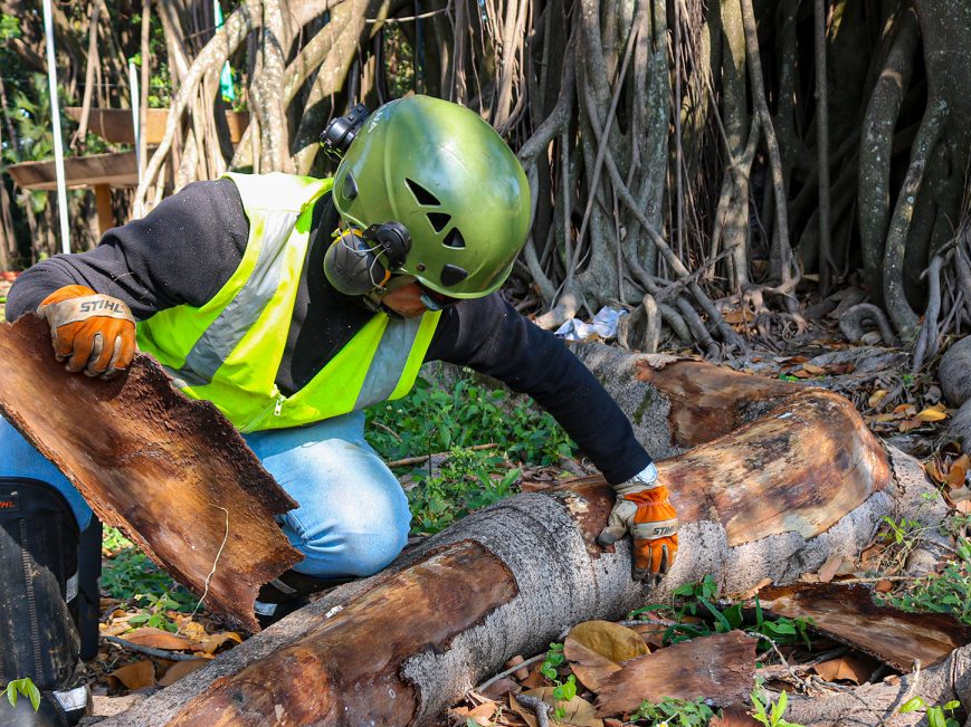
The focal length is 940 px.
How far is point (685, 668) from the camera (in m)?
2.14
